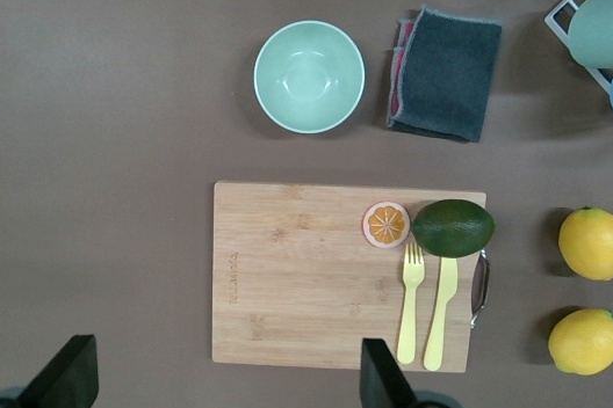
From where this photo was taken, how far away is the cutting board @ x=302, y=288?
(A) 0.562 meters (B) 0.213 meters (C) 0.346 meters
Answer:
(A) 0.562 meters
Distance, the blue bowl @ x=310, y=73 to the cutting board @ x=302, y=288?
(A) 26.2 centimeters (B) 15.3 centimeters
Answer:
(A) 26.2 centimeters
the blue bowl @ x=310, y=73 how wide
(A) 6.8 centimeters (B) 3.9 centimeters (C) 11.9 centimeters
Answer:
(C) 11.9 centimeters
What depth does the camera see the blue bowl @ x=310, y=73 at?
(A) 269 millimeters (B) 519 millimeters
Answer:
(B) 519 millimeters
